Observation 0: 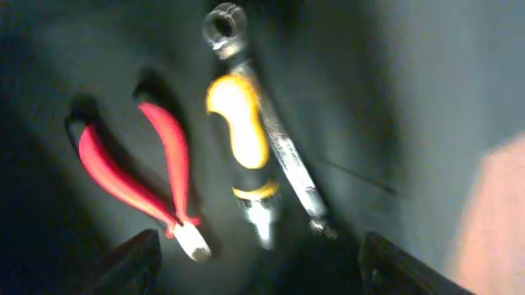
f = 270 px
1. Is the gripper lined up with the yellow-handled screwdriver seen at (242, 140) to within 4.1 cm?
Yes.
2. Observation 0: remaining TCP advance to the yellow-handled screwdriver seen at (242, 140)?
5.7 cm.
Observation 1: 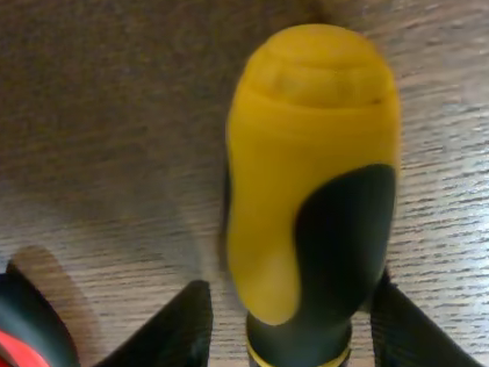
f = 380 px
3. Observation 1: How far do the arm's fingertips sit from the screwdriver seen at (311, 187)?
4.1 cm.
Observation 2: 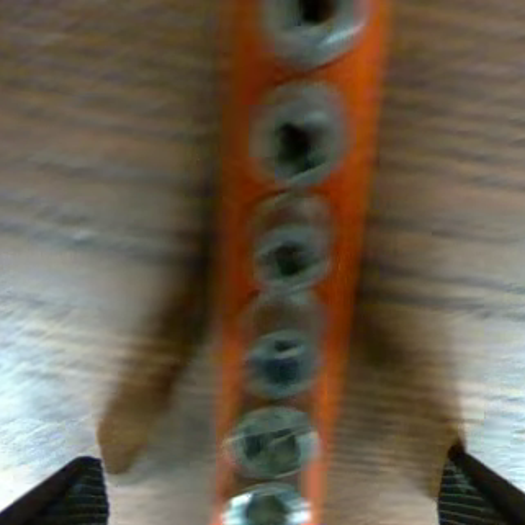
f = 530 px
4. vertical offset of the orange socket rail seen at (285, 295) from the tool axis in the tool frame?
Up 4.4 cm.
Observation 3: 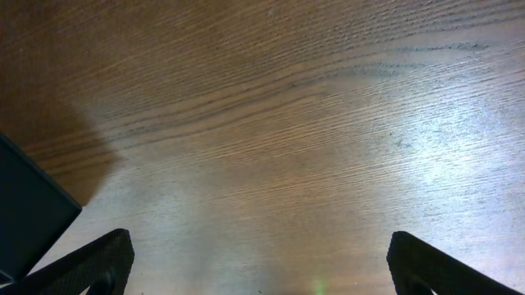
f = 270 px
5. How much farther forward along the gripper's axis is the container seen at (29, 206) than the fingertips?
12.4 cm.
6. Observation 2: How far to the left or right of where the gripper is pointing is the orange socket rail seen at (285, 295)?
Right 0.2 cm.
